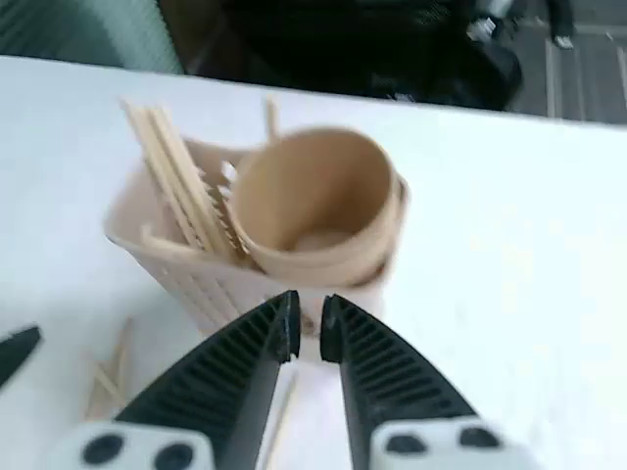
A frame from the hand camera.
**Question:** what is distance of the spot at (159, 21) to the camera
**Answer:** approx. 110.5 cm

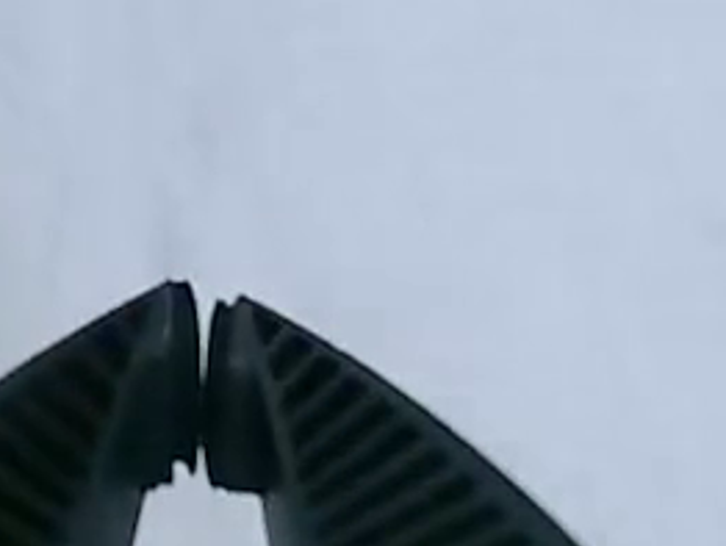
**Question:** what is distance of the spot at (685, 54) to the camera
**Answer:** approx. 23.1 cm

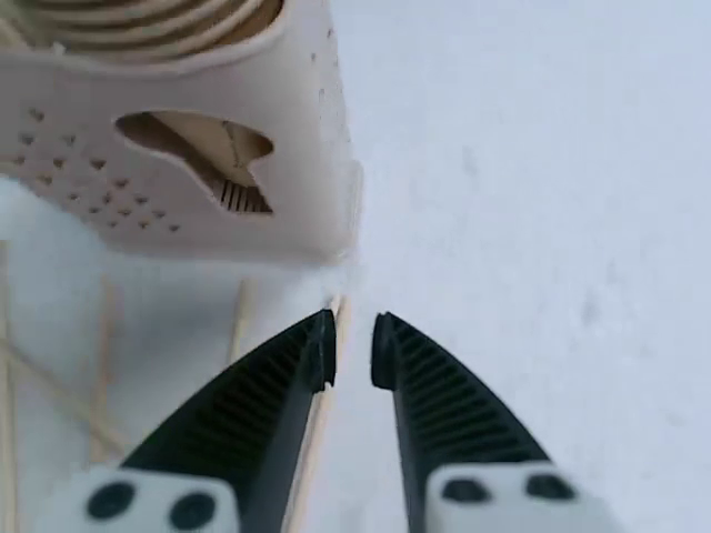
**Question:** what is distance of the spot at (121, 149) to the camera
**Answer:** approx. 16.3 cm

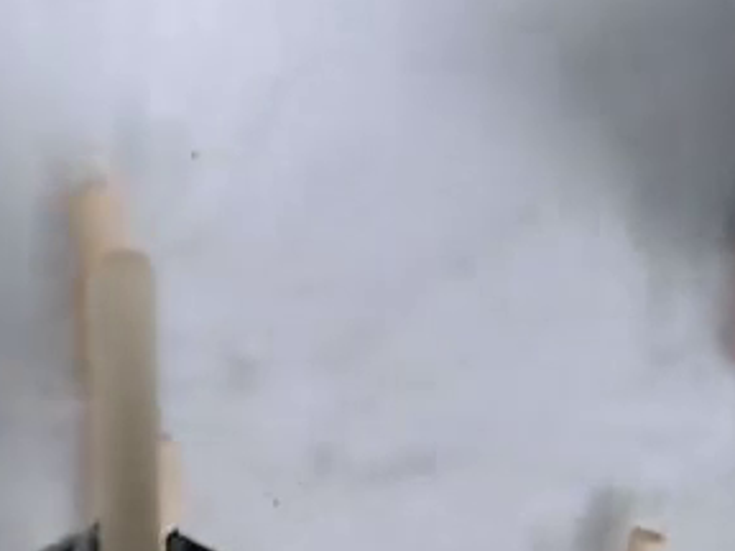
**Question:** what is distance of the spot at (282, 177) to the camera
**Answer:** approx. 14.3 cm

